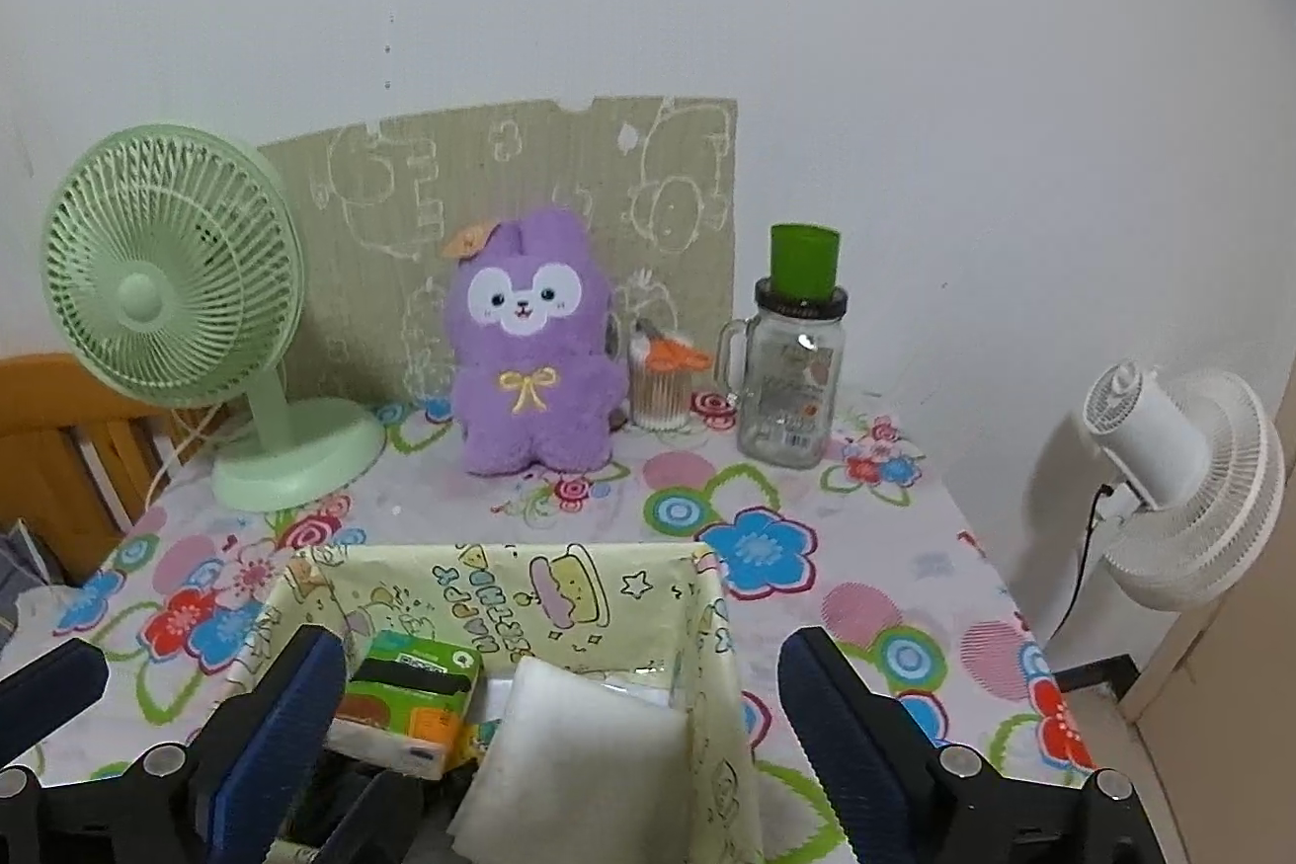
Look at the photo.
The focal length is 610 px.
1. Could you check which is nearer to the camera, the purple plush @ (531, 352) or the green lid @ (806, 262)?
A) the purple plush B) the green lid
B)
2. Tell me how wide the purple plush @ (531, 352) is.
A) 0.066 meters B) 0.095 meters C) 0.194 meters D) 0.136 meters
D)
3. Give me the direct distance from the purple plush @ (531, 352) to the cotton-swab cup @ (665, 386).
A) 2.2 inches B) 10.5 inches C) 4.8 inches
C)
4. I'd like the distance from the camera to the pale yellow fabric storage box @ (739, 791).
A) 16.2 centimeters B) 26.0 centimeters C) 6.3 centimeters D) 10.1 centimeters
A)
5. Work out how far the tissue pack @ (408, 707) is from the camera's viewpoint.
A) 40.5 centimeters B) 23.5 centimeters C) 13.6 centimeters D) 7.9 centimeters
B)
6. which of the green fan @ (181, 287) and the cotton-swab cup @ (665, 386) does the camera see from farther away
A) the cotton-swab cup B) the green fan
A)
